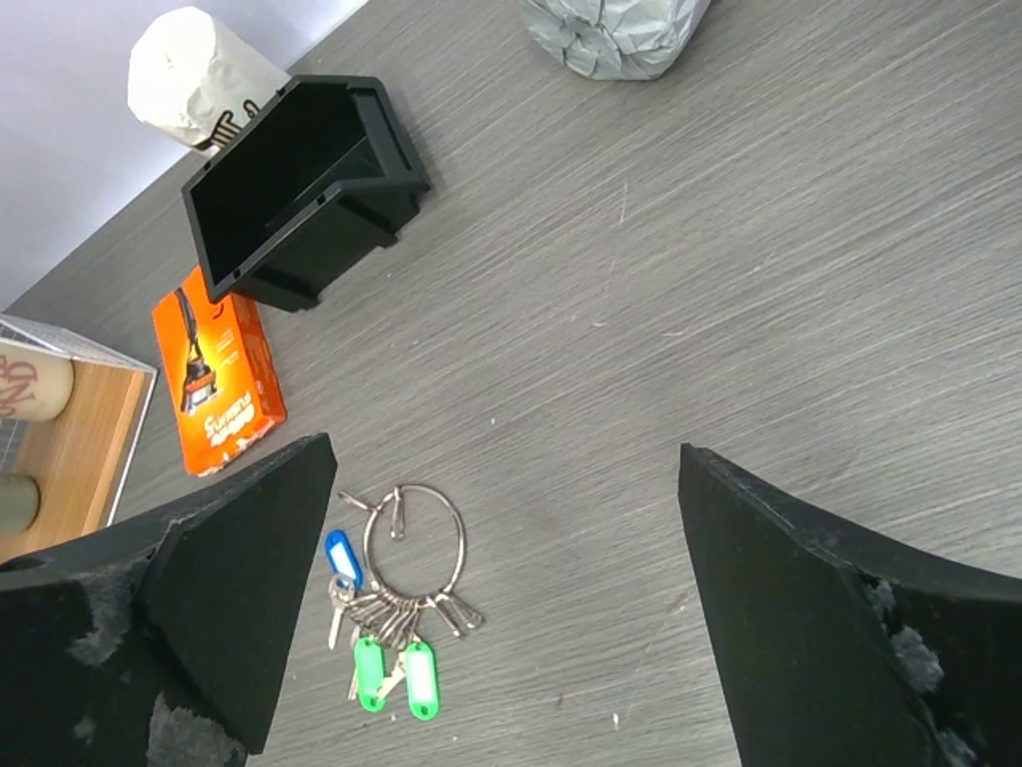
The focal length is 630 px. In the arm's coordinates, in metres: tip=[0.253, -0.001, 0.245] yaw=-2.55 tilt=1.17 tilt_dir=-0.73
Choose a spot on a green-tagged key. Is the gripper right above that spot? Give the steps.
Green-tagged key: pixel (420, 667)
Where the gripper would land: (714, 499)
Gap right in the image ≈ -0.192 m
Gap up in the image ≈ -0.107 m
Image right, in the arm's axes = (cos(yaw), sin(yaw)) = (cos(-2.55), sin(-2.55)) = (-0.830, -0.558)
Image up, in the arm's axes = (-sin(yaw), cos(yaw)) = (0.558, -0.830)
Move = gap right × image right + gap up × image up = -0.192 × (-0.830, -0.558) + (-0.107) × (0.558, -0.830) = (0.100, 0.196) m
Target = tip + move = (0.253, -0.001) + (0.100, 0.196) = (0.353, 0.195) m
Length of the move = √(0.100² + 0.196²) = 0.220 m
Lined up (within 0.02 m)? 0.220 ≥ 0.02, so no
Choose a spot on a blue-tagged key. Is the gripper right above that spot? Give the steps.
Blue-tagged key: pixel (342, 558)
Where the gripper would land: (714, 499)
Gap right in the image ≈ -0.266 m
Gap up in the image ≈ -0.041 m
Image right, in the arm's axes = (cos(yaw), sin(yaw)) = (cos(-2.55), sin(-2.55)) = (-0.830, -0.558)
Image up, in the arm's axes = (-sin(yaw), cos(yaw)) = (0.558, -0.830)
Move = gap right × image right + gap up × image up = -0.266 × (-0.830, -0.558) + (-0.041) × (0.558, -0.830) = (0.198, 0.182) m
Target = tip + move = (0.253, -0.001) + (0.198, 0.182) = (0.451, 0.181) m
Length of the move = √(0.198² + 0.182²) = 0.269 m
Lined up (within 0.02 m)? 0.269 ≥ 0.02, so no
